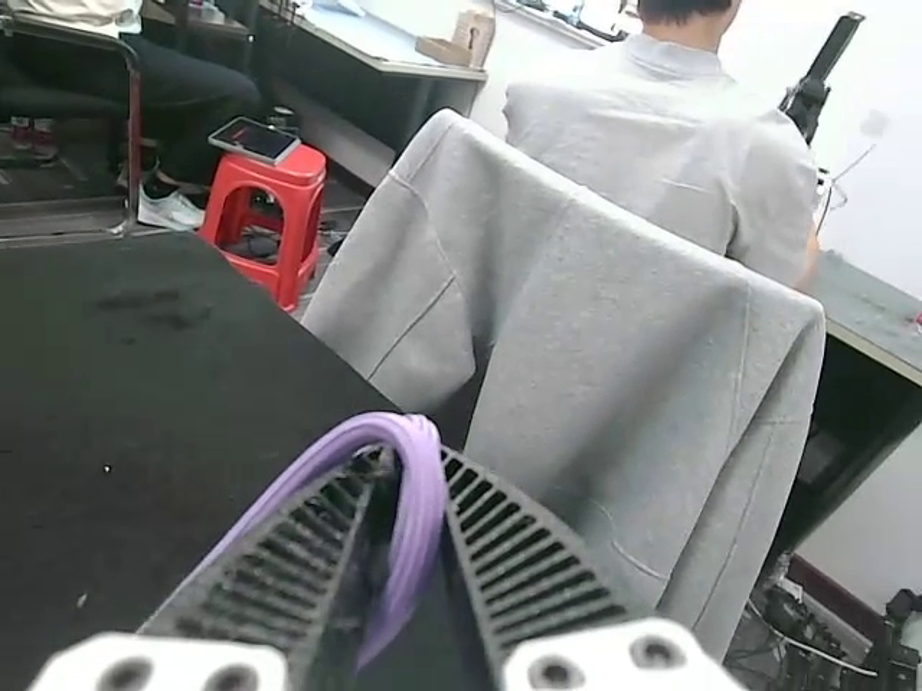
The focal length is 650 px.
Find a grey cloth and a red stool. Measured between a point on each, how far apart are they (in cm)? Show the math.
Grey cloth: at (636, 373), depth ~ 68.9 cm
Red stool: at (293, 180), depth ~ 167.2 cm
Difference across the image ~ 74.9 cm
Depth difference = 167.2 - 68.9 = 98.3 cm
Straight-line distance = sqrt(difference across the image**2 + depth difference**2) = sqrt(74.9**2 + 98.3**2) = 123.6 cm
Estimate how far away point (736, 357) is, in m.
0.625
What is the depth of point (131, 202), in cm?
176.7
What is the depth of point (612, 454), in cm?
74.6
